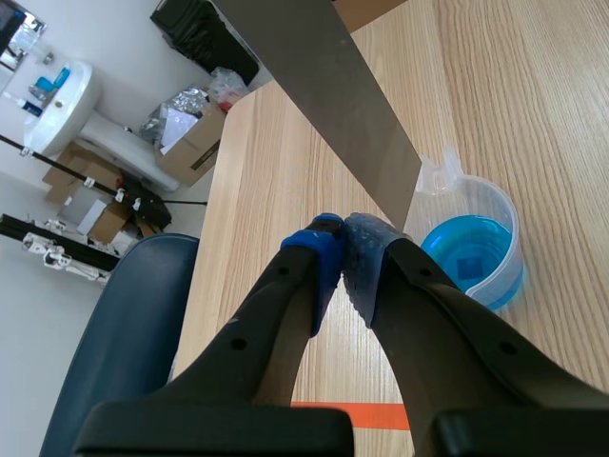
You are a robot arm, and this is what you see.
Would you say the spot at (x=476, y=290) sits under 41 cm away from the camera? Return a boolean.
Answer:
True
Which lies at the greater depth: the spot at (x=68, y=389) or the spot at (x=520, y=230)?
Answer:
Farther: the spot at (x=68, y=389)
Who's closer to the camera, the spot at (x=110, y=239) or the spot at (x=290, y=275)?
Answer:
The spot at (x=290, y=275), it seems.
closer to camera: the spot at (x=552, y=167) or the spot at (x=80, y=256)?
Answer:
That's the spot at (x=552, y=167).
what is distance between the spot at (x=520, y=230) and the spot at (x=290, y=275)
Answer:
My estimate is 28.9 cm.
